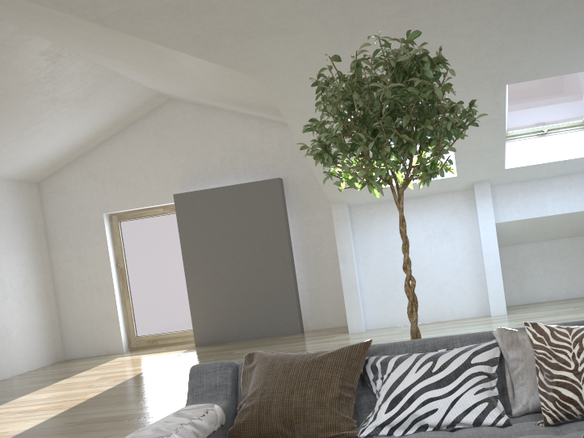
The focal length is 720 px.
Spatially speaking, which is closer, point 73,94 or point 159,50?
point 159,50

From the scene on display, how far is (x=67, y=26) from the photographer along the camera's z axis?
6.62m

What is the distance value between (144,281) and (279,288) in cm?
235

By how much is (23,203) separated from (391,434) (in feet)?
31.7

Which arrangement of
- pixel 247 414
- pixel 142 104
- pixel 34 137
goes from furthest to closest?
pixel 142 104
pixel 34 137
pixel 247 414

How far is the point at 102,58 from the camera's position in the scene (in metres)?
8.32

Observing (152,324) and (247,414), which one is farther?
(152,324)

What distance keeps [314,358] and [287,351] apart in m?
5.81

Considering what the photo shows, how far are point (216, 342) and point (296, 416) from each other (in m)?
8.01

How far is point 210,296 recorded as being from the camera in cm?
1051

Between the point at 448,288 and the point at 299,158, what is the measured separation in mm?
2959

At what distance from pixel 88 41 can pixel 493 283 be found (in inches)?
213

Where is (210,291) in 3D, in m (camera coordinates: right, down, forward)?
(-1.18, 1.06, 10.51)

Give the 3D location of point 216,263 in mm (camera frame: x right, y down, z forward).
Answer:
(-1082, 645, 10495)

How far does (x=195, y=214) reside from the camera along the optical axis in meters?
10.6

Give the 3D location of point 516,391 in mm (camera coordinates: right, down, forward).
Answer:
(807, 619, 2489)

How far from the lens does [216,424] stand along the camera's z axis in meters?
2.65

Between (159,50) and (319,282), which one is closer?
(159,50)

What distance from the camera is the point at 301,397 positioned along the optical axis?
8.62 feet

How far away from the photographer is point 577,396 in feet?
7.34

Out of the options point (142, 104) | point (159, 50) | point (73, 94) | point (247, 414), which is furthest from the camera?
point (142, 104)

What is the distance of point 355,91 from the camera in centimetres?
326

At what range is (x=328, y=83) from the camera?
11.1 feet
